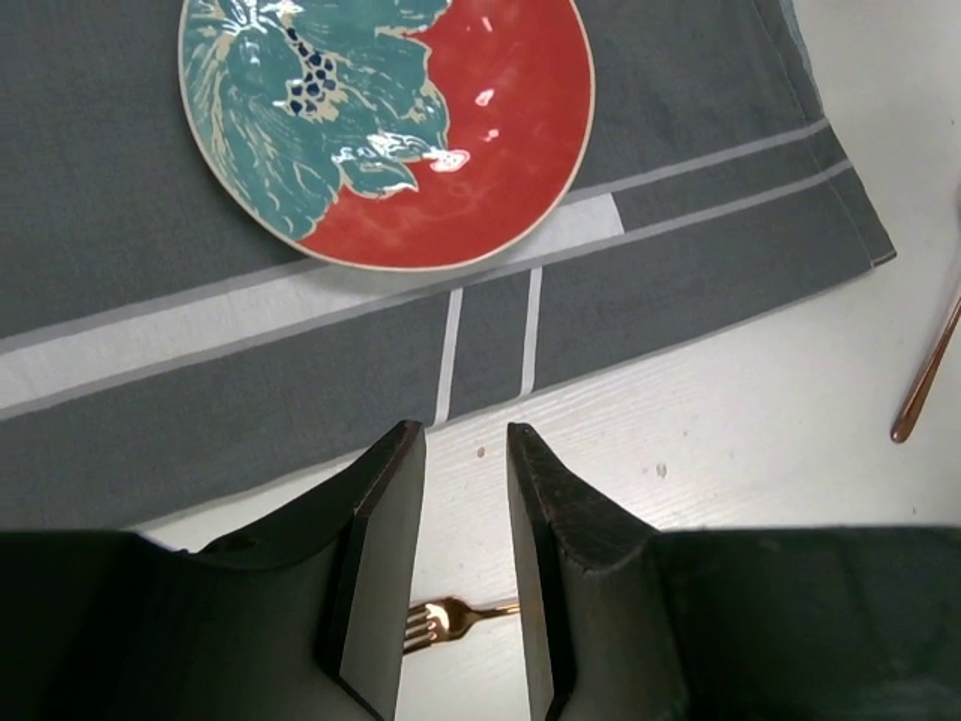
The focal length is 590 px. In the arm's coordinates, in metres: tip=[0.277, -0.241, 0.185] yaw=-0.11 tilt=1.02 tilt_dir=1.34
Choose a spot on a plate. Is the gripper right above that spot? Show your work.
Plate: pixel (388, 134)
Spot straight below the gripper: (416, 435)
Error right in the image ≈ -0.017 m
Error up in the image ≈ 0.161 m
Image right, in the arm's axes = (cos(yaw), sin(yaw)) = (cos(-0.11), sin(-0.11)) = (0.994, -0.110)
Image up, in the arm's axes = (-sin(yaw), cos(yaw)) = (0.110, 0.994)
Move = error right * image right + error up * image up = -0.017 * (0.994, -0.110) + 0.161 * (0.110, 0.994) = (0.001, 0.162) m
New position = tip + move = (0.277, -0.241) + (0.001, 0.162) = (0.278, -0.079) m
Distance to move = sqrt(0.001^2 + 0.162^2) = 0.162 m
Lined up (within 0.02 m)? 0.162 >= 0.02, so no
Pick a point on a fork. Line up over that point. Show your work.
Fork: pixel (442, 619)
Spot straight below the gripper: (416, 435)
Error right in the image ≈ 0.015 m
Error up in the image ≈ -0.099 m
Image right, in the arm's axes = (cos(yaw), sin(yaw)) = (cos(-0.11), sin(-0.11)) = (0.994, -0.110)
Image up, in the arm's axes = (-sin(yaw), cos(yaw)) = (0.110, 0.994)
Move = error right * image right + error up * image up = 0.015 * (0.994, -0.110) + (-0.099) * (0.110, 0.994) = (0.004, -0.100) m
New position = tip + move = (0.277, -0.241) + (0.004, -0.100) = (0.281, -0.341) m
Distance to move = sqrt(0.004^2 + (-0.100)^2) = 0.100 m
Lined up already (within 0.02 m)? 0.100 >= 0.02, so no
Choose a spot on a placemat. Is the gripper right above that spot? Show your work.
Placemat: pixel (188, 361)
Spot straight below the gripper: (416, 435)
Error right in the image ≈ -0.115 m
Error up in the image ≈ 0.038 m
Image right, in the arm's axes = (cos(yaw), sin(yaw)) = (cos(-0.11), sin(-0.11)) = (0.994, -0.110)
Image up, in the arm's axes = (-sin(yaw), cos(yaw)) = (0.110, 0.994)
Move = error right * image right + error up * image up = -0.115 * (0.994, -0.110) + 0.038 * (0.110, 0.994) = (-0.110, 0.050) m
New position = tip + move = (0.277, -0.241) + (-0.110, 0.050) = (0.167, -0.191) m
Distance to move = sqrt((-0.110)^2 + 0.050^2) = 0.121 m
Lined up (within 0.02 m)? 0.121 >= 0.02, so no
